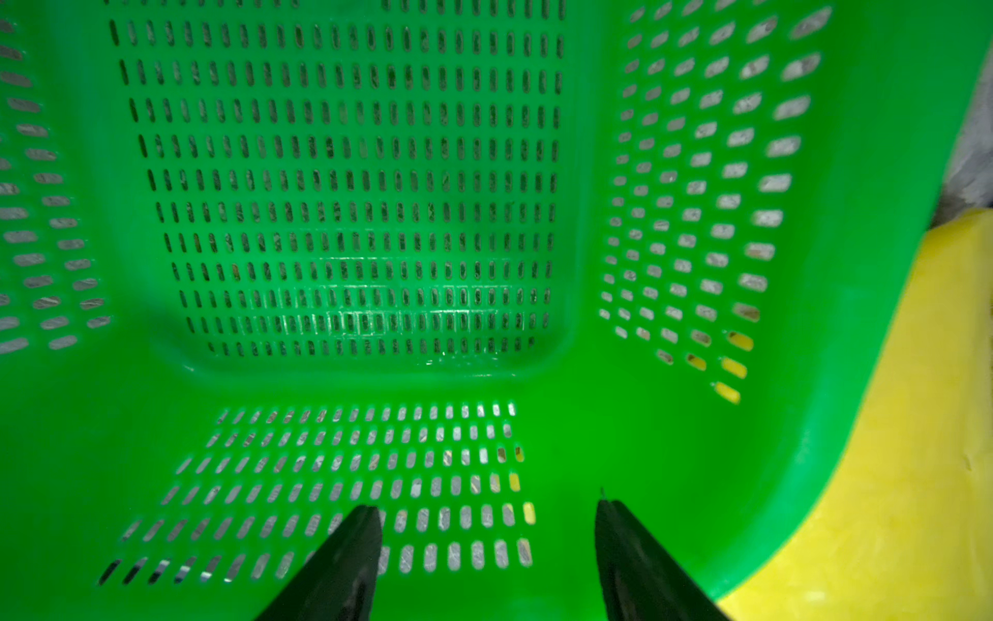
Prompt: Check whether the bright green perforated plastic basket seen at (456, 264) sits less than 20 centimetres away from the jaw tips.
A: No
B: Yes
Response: B

